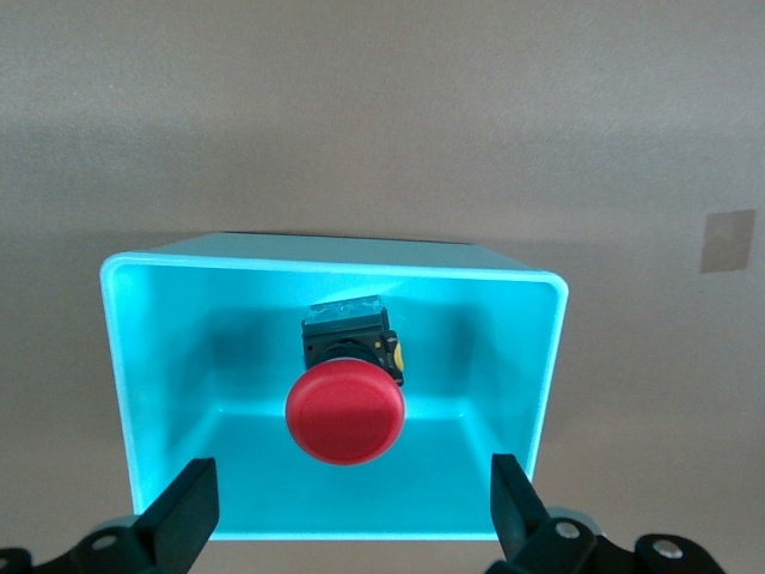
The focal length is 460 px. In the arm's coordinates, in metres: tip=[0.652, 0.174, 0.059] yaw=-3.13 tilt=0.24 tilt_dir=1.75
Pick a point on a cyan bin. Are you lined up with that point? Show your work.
Cyan bin: pixel (544, 358)
Spot straight below the gripper: (359, 372)
Offset right in the image ≈ 0.064 m
Offset up in the image ≈ 0.039 m
Image right, in the arm's axes = (cos(yaw), sin(yaw)) = (cos(-3.13), sin(-3.13)) = (-1.000, -0.012)
Image up, in the arm's axes = (-sin(yaw), cos(yaw)) = (0.012, -1.000)
Move = offset right · image right + offset up · image up = 0.064 · (-1.000, -0.012) + 0.039 · (0.012, -1.000) = (-0.064, -0.040) m
New position = tip + move = (0.652, 0.174) + (-0.064, -0.040) = (0.588, 0.134) m
Length of the move = √((-0.064)² + (-0.040)²) = 0.075 m
Lined up (within 0.02 m)? 0.075 ≥ 0.02, so no
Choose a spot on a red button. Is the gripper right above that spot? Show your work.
Red button: pixel (344, 416)
Spot straight below the gripper: (359, 372)
Offset right in the image ≈ -0.003 m
Offset up in the image ≈ 0.027 m (measured parallel to the ground, though from here the point appears below the landing spot)
Image right, in the arm's axes = (cos(yaw), sin(yaw)) = (cos(-3.13), sin(-3.13)) = (-1.000, -0.012)
Image up, in the arm's axes = (-sin(yaw), cos(yaw)) = (0.012, -1.000)
Move = offset right · image right + offset up · image up = -0.003 · (-1.000, -0.012) + 0.027 · (0.012, -1.000) = (0.003, -0.027) m
New position = tip + move = (0.652, 0.174) + (0.003, -0.027) = (0.655, 0.147) m
Length of the move = √(0.003² + (-0.027)²) = 0.027 m
Lined up (within 0.02 m)? 0.027 ≥ 0.02, so no
